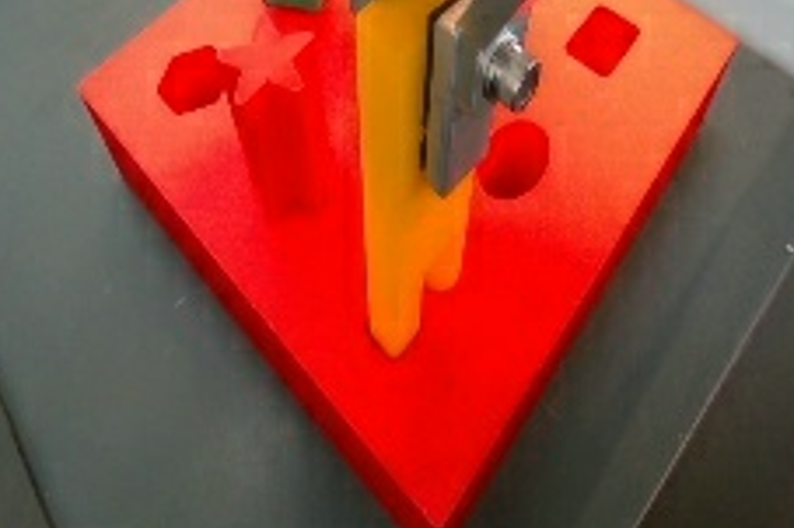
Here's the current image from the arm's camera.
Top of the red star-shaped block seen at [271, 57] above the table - 0.10 m
